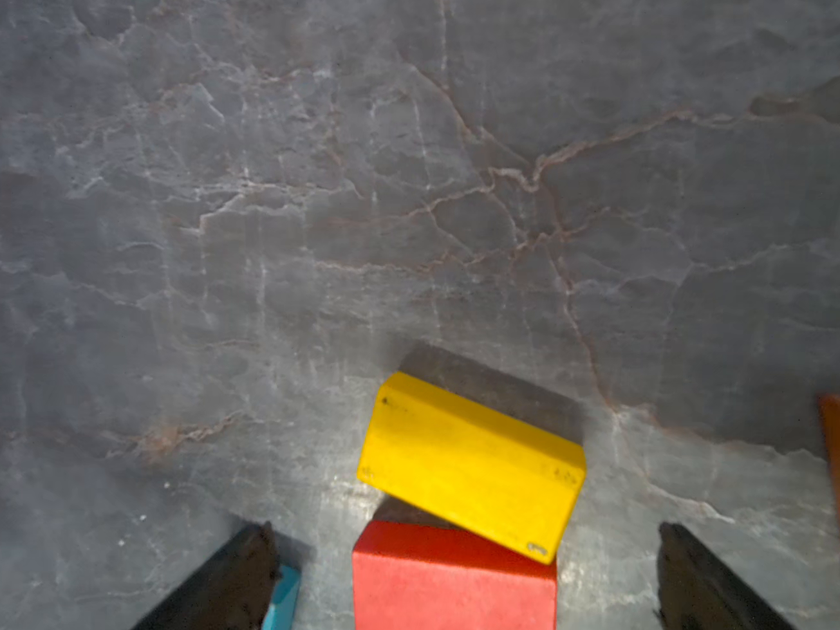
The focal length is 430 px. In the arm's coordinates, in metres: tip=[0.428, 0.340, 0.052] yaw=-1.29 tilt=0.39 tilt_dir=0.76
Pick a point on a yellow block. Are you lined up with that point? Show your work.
Yellow block: pixel (465, 461)
Going straight down, the gripper lands at: (475, 497)
Gap right in the image ≈ -0.004 m
Gap up in the image ≈ 0.009 m
Image right, in the arm's axes = (cos(yaw), sin(yaw)) = (cos(-1.29), sin(-1.29)) = (0.277, -0.961)
Image up, in the arm's axes = (-sin(yaw), cos(yaw)) = (0.961, 0.277)
Move = gap right · image right + gap up · image up = -0.004 · (0.277, -0.961) + 0.009 · (0.961, 0.277) = (0.008, 0.006) m
New position = tip + move = (0.428, 0.340) + (0.008, 0.006) = (0.436, 0.346) m
Distance to move = √(0.008² + 0.006²) = 0.010 m
Lined up (within 0.02 m)? 0.010 < 0.02, so yes
